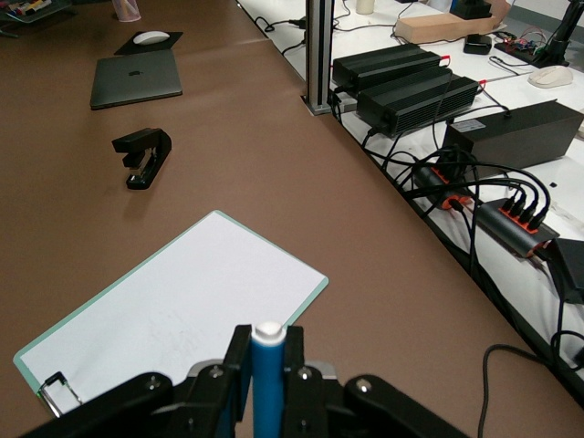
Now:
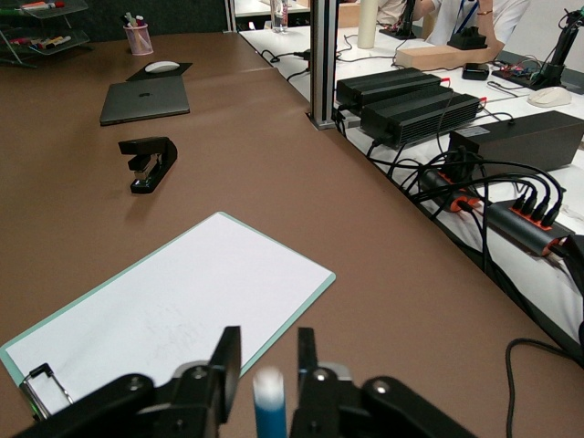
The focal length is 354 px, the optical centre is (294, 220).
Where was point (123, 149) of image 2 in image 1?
[117, 147]
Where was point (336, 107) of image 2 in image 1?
[332, 88]
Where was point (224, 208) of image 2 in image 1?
[220, 206]
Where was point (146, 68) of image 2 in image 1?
[134, 40]
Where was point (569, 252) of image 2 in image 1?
[552, 256]
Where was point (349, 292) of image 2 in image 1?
[340, 297]
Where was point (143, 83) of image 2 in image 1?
[132, 58]
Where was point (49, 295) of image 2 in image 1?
[56, 300]
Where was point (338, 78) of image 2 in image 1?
[334, 53]
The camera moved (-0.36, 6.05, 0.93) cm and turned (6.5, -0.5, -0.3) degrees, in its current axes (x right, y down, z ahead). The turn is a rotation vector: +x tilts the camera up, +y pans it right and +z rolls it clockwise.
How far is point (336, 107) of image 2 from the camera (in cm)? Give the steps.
Same point in image 1: (332, 88)
Lens distortion: small
Without the rotation = (332, 88) rotated by (-6.5, 0.5, 0.3) degrees = (334, 132)
Shift in y = 132 - 107 = 25 px
Pixels from centre = 132 - 220 = -88 px
Depth = (focal length × move down - pixels from centre × move ahead) / shift = (354 × 6.05 - (-88) × 0.93) / 25 = (2141.7 - (-81.84)) / 25 = 2223.54 / 25 = 88.9 cm
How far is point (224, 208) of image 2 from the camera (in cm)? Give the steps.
Same point in image 1: (220, 206)
Lens distortion: small
Without the rotation = (220, 206) rotated by (-6.5, 0.5, 0.3) degrees = (223, 246)
Shift in y = 246 - 208 = 38 px
Pixels from centre = 246 - 220 = 26 px
Depth = (focal length × move down - pixels from centre × move ahead) / shift = (354 × 6.05 - 26 × 0.93) / 38 = (2141.7 - 24.18) / 38 = 2117.52 / 38 = 55.7 cm
